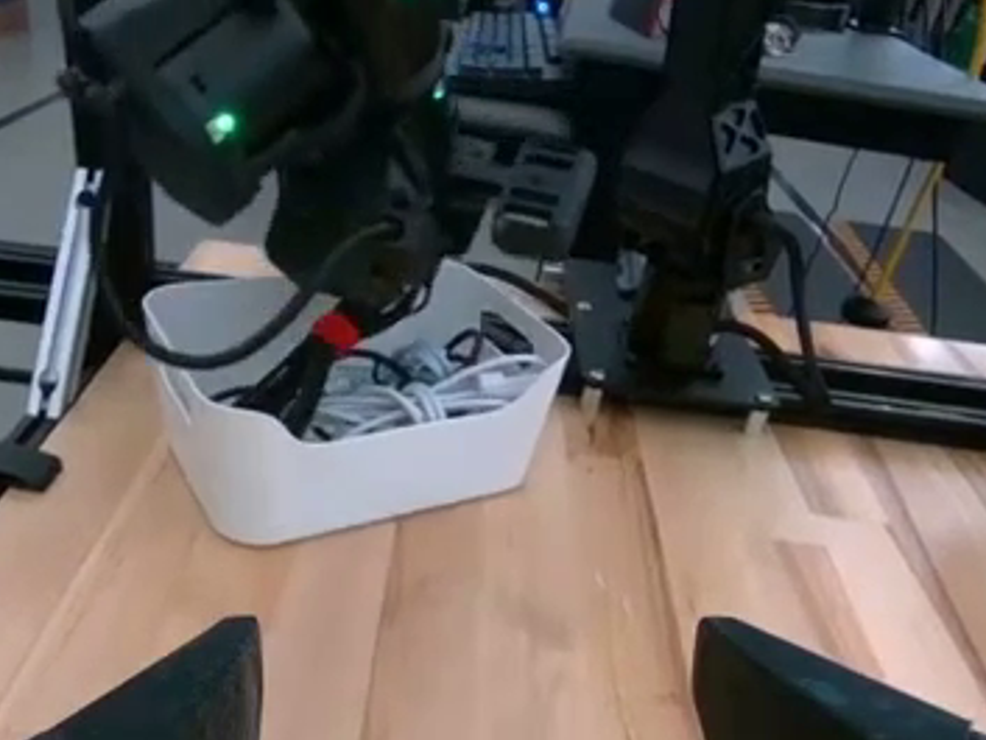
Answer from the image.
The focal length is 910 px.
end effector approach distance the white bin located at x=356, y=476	31.4 cm.
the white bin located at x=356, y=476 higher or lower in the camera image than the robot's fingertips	Higher.
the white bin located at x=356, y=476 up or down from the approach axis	Down.
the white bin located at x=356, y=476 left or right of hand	Left.
